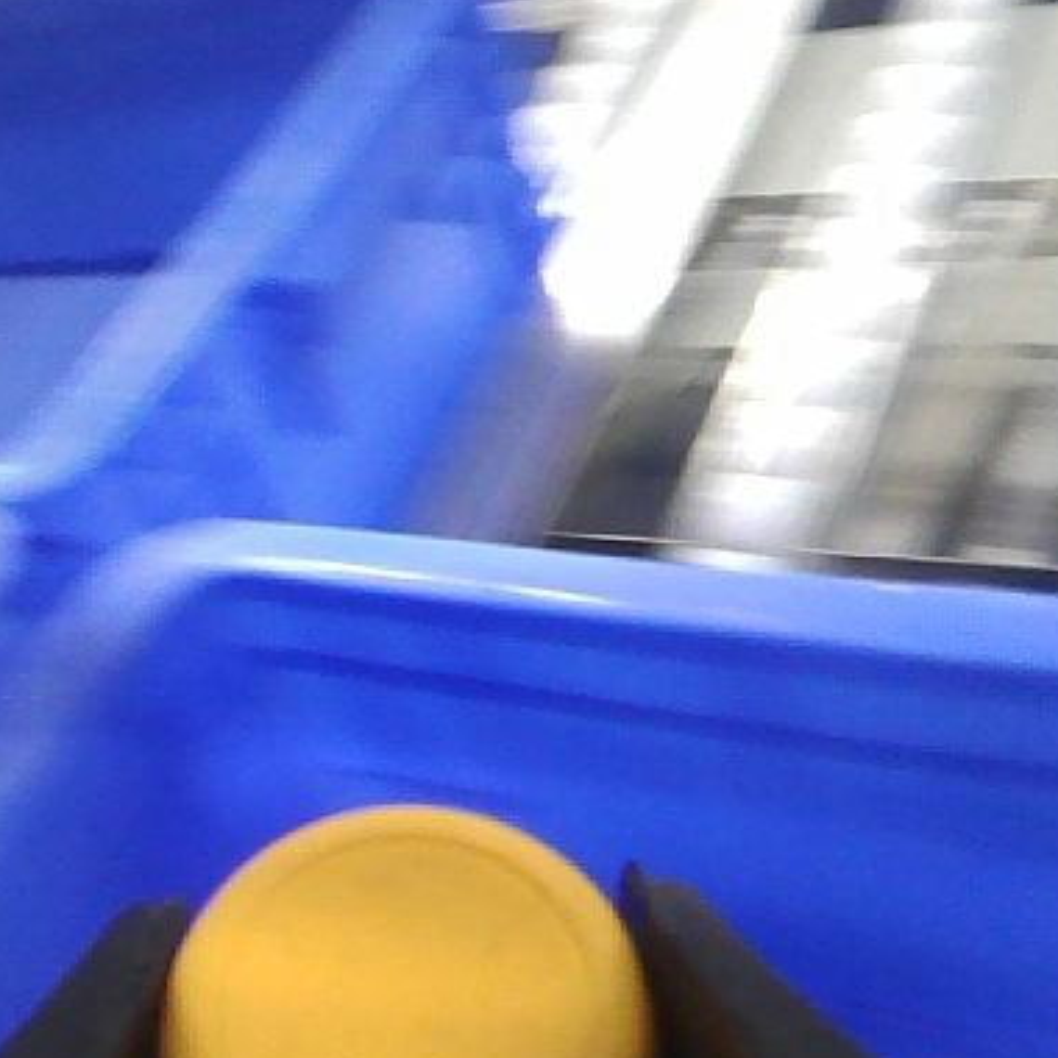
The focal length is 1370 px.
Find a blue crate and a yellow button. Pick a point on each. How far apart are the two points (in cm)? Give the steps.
Blue crate: at (112, 260), depth: about 76.3 cm
Yellow button: at (407, 1034), depth: about 9.8 cm
Difference in the image plane: about 27.3 cm
Depth difference = 76.3 - 9.8 = 66.5 cm
Distance = sqrt(difference in the image plane^2 + depth difference^2) = sqrt(27.3^2 + 66.5^2) = 71.9 cm
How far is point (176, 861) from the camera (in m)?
0.331
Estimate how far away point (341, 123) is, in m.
0.449
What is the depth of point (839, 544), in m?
0.462
